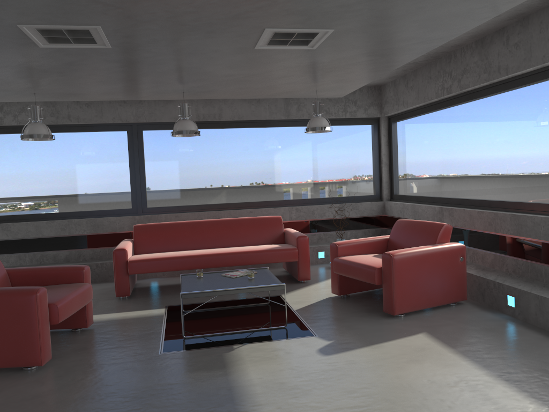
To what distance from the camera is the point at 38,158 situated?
24.5 ft

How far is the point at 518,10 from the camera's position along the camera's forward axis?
4.64 m

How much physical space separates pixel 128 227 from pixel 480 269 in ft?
17.1

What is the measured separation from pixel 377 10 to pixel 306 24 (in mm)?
549

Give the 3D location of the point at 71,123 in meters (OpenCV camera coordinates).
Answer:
(-3.17, -1.28, 7.41)

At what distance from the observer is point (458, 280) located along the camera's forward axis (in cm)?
513

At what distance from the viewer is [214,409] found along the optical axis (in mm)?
3084

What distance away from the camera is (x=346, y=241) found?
226 inches

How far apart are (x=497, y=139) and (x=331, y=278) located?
8.45 ft

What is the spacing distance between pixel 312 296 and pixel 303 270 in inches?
30.1

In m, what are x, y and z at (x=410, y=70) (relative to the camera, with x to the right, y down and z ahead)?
(2.05, -2.04, 7.16)

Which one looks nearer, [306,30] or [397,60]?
[306,30]

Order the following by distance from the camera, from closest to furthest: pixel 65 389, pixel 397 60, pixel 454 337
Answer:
pixel 65 389 < pixel 454 337 < pixel 397 60

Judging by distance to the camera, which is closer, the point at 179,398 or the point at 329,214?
the point at 179,398

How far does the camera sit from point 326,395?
3207 millimetres

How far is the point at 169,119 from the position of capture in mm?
7688

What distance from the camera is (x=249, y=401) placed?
316 cm

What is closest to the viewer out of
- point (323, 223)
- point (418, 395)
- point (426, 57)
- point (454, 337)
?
point (418, 395)

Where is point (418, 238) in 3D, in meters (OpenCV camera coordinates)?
(1.66, 0.37, 5.47)

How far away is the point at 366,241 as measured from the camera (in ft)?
19.1

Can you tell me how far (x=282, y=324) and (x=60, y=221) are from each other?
4447 mm

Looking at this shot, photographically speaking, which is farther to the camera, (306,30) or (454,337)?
(454,337)

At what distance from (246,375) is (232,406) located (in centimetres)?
49
